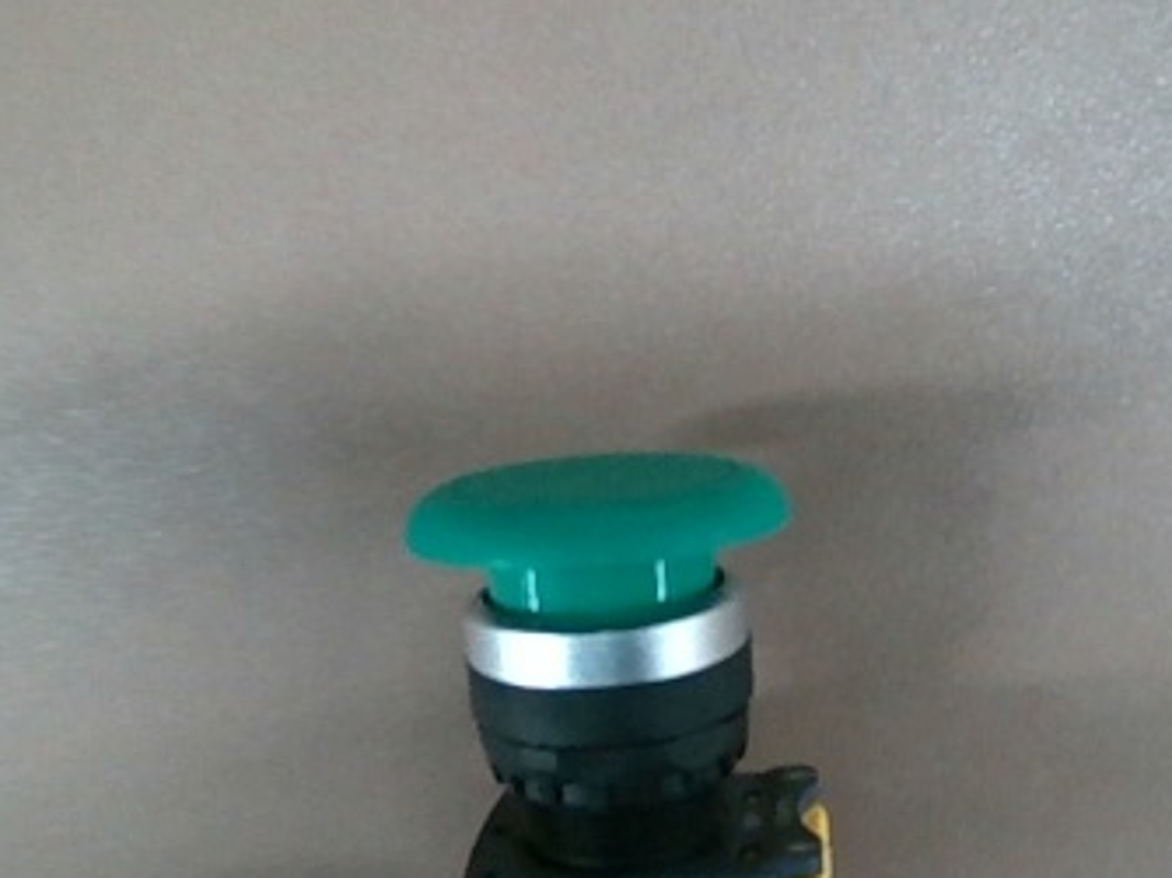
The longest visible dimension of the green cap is 37 mm.
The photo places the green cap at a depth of 133 mm.
